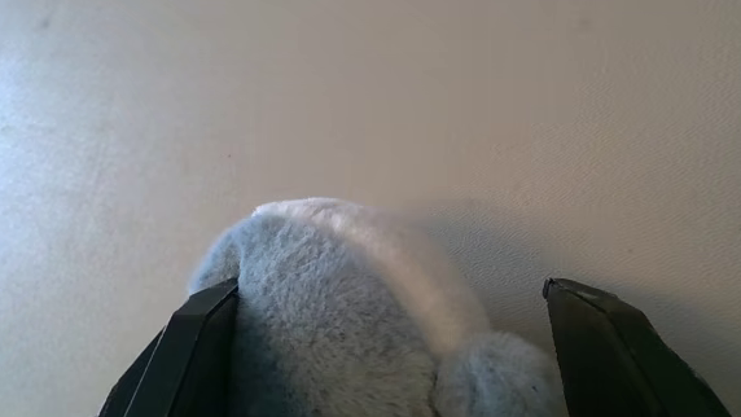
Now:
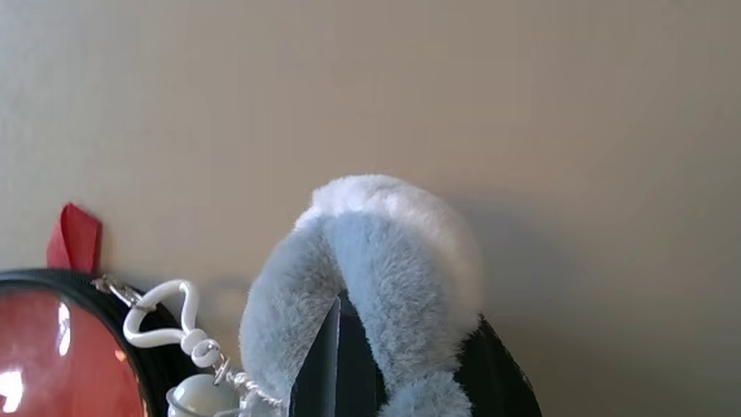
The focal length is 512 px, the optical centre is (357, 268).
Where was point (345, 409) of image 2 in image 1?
on the gripper
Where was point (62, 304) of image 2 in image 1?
out of view
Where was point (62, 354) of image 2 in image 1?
out of view
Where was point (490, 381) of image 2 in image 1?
on the gripper
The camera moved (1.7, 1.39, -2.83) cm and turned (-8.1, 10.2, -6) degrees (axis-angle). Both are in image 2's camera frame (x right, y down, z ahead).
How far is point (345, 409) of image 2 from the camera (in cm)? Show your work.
Same point in image 1: it moves with the camera, so can't triangulate
Estimated depth ≈ 8.5 cm
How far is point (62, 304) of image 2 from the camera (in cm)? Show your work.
Same point in image 1: out of view, so can't triangulate
Estimated depth ≈ 19.3 cm
